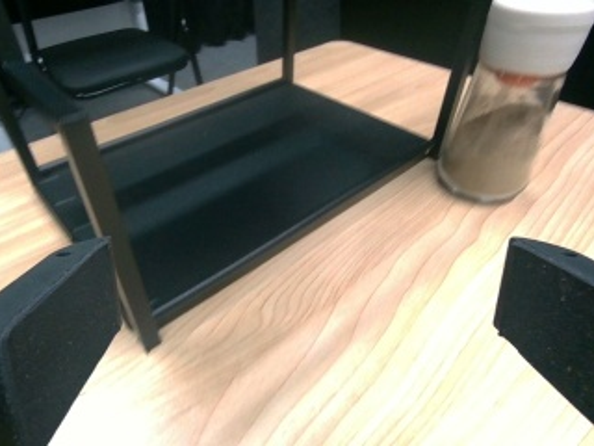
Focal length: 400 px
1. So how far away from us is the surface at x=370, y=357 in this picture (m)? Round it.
~0.17 metres.
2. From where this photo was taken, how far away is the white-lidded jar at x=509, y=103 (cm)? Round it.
~22 centimetres.
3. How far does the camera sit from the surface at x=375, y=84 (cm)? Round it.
~42 centimetres.
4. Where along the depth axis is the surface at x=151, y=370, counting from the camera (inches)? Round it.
~6 inches.
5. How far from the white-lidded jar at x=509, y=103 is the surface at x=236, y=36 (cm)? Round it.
~251 centimetres.
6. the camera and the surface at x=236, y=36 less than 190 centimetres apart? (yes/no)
No.
